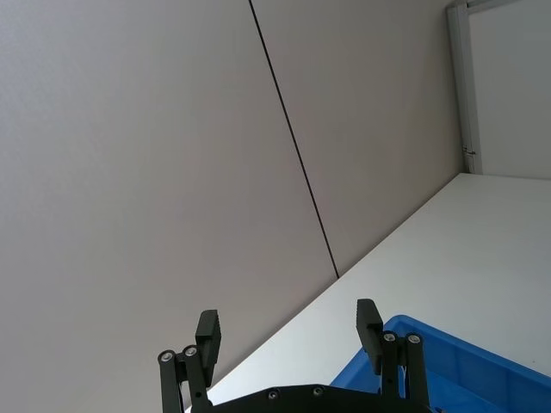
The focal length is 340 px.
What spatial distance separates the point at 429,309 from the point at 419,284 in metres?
0.052

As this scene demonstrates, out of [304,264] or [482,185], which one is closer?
[304,264]

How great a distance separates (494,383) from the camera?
12.47 inches

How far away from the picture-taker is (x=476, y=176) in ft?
2.440

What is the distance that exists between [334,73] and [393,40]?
15.6 centimetres

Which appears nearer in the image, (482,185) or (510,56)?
(510,56)

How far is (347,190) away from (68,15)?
436mm

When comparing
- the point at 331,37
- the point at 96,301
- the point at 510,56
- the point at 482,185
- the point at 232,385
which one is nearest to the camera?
the point at 96,301

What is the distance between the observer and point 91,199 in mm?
348

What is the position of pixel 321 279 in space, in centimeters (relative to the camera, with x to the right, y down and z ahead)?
(7.4, 12.8, 56.4)

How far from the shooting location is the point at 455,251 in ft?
1.811

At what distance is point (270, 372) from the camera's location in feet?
1.463

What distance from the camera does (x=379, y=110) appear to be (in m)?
0.592

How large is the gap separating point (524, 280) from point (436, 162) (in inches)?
12.82

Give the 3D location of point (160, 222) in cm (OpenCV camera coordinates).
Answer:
(-13.5, 2.4, 39.4)

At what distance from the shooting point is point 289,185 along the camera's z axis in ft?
1.640

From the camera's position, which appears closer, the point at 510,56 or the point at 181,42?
the point at 181,42

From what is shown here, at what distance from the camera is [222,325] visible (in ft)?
1.510

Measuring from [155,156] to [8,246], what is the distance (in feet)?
0.530

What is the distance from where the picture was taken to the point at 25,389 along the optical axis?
1.089 feet

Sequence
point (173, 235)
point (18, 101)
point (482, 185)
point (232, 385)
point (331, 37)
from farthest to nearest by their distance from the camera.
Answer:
1. point (482, 185)
2. point (331, 37)
3. point (232, 385)
4. point (173, 235)
5. point (18, 101)

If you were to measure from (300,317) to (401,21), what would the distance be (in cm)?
53.4

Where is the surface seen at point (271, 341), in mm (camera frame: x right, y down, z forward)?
(-8, 203, 492)
